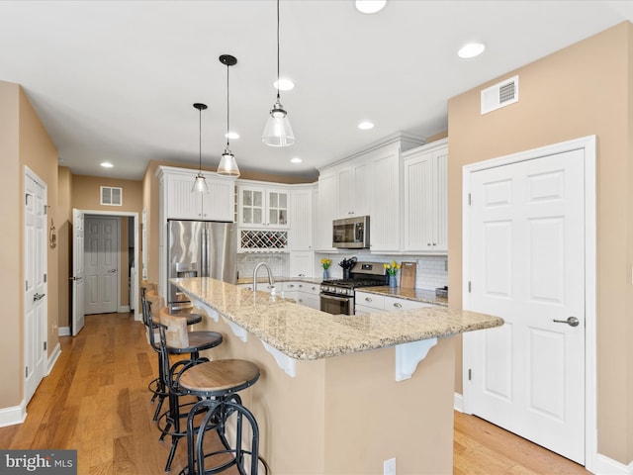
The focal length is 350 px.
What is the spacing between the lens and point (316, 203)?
6180 mm

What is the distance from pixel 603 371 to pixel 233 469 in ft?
7.87

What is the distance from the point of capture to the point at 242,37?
7.43 ft

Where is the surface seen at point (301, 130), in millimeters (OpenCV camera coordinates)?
(-175, -1225, 4051)

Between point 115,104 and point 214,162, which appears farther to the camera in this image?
point 214,162

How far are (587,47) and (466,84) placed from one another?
807 millimetres

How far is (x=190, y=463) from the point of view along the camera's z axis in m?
1.82

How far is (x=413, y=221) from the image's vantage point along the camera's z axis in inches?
158

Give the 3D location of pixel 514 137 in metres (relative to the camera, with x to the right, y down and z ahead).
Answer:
(1.50, -0.76, 2.68)

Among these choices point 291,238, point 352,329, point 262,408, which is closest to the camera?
point 352,329

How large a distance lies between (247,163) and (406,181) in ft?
9.03

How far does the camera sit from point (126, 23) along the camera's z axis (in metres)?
2.13

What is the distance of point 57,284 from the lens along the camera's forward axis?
16.9 ft

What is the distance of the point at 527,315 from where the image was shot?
260 cm

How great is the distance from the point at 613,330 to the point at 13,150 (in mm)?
4594

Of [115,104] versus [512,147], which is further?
[115,104]

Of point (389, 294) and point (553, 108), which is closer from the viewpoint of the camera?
point (553, 108)

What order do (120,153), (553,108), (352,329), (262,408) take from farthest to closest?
(120,153) → (553,108) → (262,408) → (352,329)

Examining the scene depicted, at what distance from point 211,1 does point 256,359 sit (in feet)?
6.73

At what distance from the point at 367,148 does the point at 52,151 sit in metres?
4.08

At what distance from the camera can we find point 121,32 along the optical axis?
221cm

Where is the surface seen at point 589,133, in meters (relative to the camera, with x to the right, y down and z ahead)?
(1.75, -0.67, 2.27)

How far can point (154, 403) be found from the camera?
3.24 m
